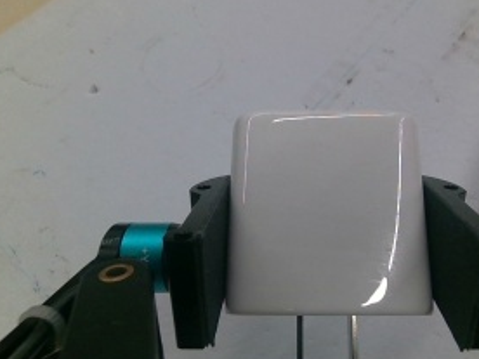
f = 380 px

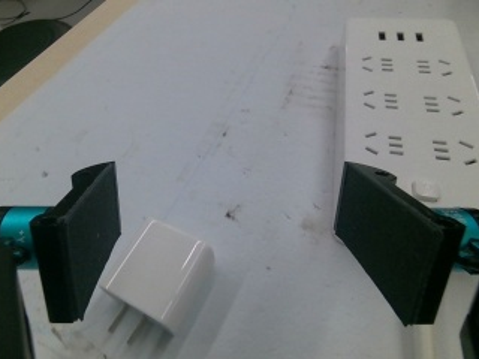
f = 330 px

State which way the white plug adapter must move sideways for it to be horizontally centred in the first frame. left
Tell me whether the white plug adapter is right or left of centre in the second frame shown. left
